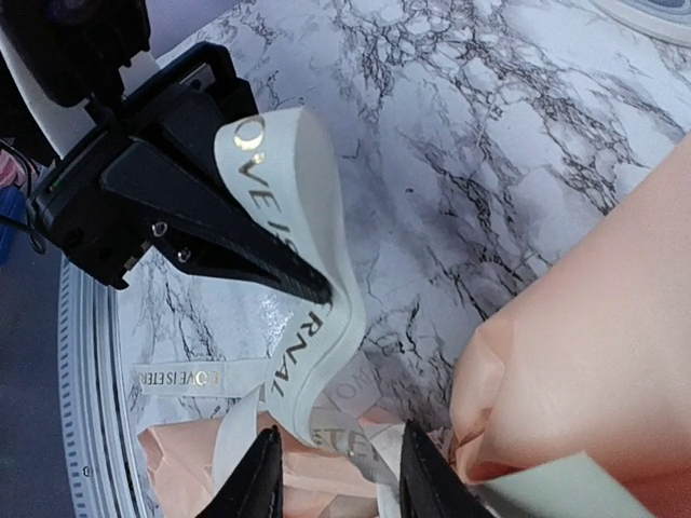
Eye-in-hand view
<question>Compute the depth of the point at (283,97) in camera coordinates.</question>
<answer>approximately 12.6 inches</answer>
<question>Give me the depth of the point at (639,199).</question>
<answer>approximately 4.0 inches</answer>
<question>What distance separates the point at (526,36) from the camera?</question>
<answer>approximately 9.6 inches</answer>
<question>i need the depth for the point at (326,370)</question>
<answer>approximately 4.5 inches</answer>
